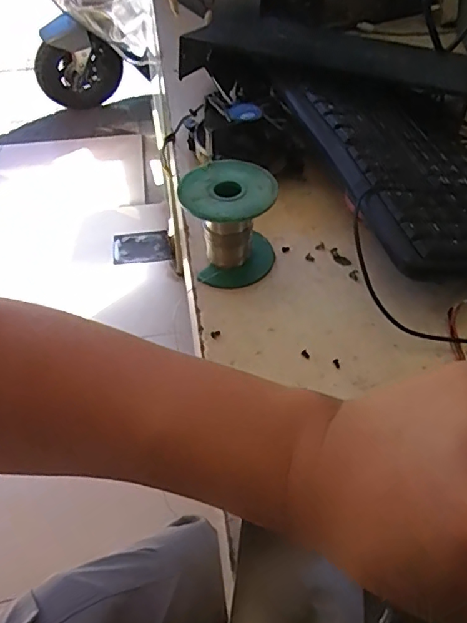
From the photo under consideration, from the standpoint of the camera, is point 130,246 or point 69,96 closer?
point 130,246

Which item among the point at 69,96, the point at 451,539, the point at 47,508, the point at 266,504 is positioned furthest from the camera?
the point at 69,96

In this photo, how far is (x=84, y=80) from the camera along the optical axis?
189.2cm

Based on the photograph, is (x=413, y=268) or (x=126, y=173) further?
(x=126, y=173)

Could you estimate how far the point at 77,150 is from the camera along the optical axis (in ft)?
5.914

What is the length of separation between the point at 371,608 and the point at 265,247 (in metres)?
0.255

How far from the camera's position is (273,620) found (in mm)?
227

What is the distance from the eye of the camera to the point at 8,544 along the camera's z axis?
3.172 feet

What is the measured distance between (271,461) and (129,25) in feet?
5.844

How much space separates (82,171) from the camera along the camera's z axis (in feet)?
5.941

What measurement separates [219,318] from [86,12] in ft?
5.416

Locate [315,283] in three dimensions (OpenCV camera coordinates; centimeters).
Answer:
(6.2, -2.2, 37.5)

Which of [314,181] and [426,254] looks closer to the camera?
[426,254]

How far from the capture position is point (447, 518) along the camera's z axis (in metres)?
0.132

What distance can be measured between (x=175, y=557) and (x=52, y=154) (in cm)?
167.1

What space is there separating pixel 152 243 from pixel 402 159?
115.6 cm

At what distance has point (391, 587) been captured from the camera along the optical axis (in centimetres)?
15.1

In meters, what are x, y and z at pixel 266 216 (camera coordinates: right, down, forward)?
(0.028, -0.080, 0.421)

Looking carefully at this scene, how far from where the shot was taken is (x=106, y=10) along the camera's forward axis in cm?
159.7

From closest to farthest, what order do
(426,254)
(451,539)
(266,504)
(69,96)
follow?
(451,539) < (266,504) < (426,254) < (69,96)

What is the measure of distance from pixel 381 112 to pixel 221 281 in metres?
0.224

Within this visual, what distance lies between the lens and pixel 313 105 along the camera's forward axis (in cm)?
44.8

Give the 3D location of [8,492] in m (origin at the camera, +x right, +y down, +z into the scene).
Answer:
(-0.446, 0.359, 0.980)
